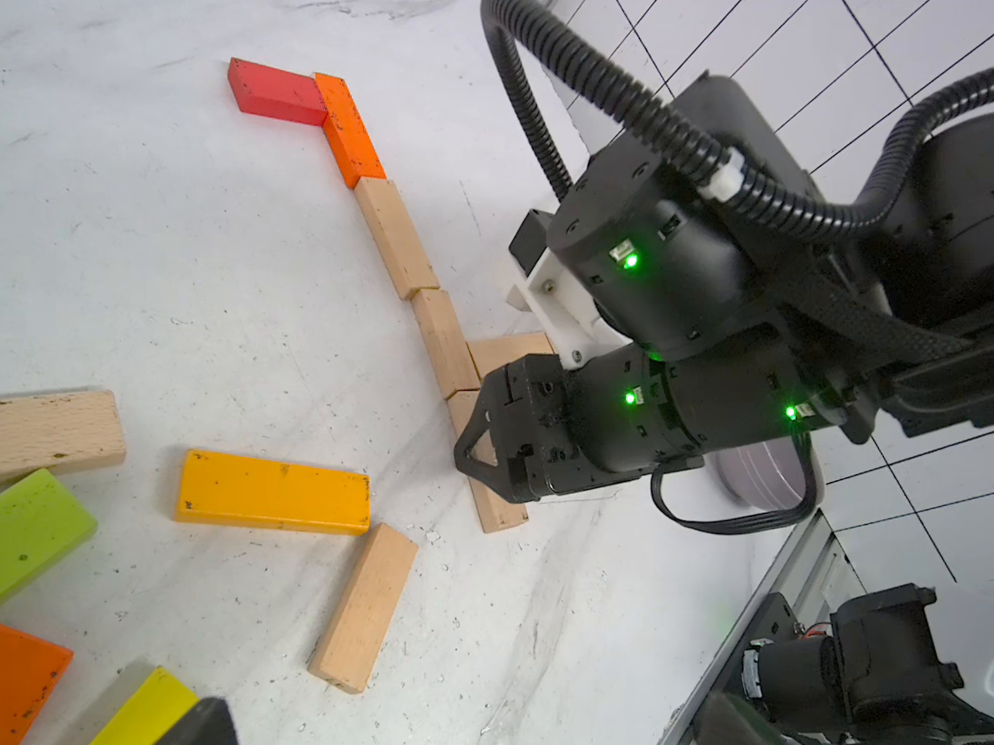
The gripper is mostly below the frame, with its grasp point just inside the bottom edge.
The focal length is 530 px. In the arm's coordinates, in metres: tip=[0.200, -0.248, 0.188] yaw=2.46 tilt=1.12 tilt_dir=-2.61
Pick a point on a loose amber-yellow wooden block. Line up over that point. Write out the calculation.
Loose amber-yellow wooden block: pixel (274, 493)
Spot straight below the gripper: (213, 741)
Offset right in the picture ≈ 0.004 m
Offset up in the picture ≈ 0.097 m
Picture right, in the arm's axes = (cos(yaw), sin(yaw)) = (cos(2.46), sin(2.46)) = (-0.777, 0.630)
Picture up, in the arm's axes = (-sin(yaw), cos(yaw)) = (-0.630, -0.777)
Move = offset right · picture right + offset up · picture up = 0.004 · (-0.777, 0.630) + 0.097 · (-0.630, -0.777) = (-0.064, -0.073) m
New position = tip + move = (0.200, -0.248) + (-0.064, -0.073) = (0.136, -0.321) m
Length of the move = √((-0.064)² + (-0.073)²) = 0.097 m
Lined up already (within 0.02 m)? 0.097 ≥ 0.02, so no
